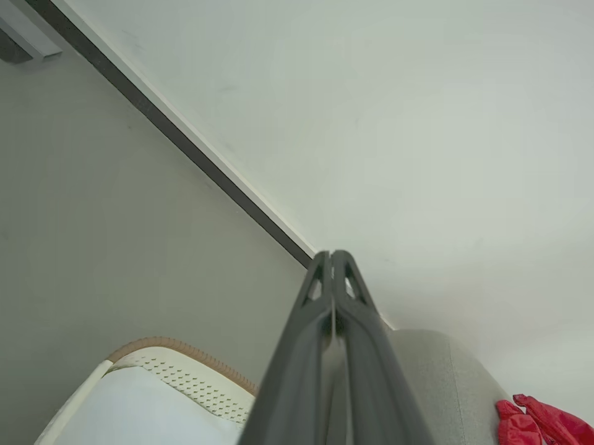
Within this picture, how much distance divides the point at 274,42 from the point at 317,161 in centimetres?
24.1

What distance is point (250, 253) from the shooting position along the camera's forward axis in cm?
75.5

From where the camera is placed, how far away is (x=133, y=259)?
1.774ft

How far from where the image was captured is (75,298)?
452mm

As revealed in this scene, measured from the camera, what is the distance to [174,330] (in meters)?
0.533

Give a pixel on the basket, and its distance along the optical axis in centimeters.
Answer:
[182,352], 37.5 centimeters

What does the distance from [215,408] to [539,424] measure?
1.895 feet

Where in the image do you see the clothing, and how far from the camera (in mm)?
[541, 427], 481 mm

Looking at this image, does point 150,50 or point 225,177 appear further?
point 225,177

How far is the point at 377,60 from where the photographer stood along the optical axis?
21.27 inches

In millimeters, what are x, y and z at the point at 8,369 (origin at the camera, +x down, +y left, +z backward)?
(176, 344, -365)

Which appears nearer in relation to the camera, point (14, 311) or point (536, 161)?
point (14, 311)

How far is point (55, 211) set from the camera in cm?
48.8

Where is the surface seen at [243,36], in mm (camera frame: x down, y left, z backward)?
(-340, 97, -570)

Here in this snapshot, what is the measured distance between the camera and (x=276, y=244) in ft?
2.765

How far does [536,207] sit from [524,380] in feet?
2.578

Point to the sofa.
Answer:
(442,377)

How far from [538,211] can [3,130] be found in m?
1.008

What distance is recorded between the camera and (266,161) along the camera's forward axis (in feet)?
2.338

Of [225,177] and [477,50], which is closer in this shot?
[477,50]
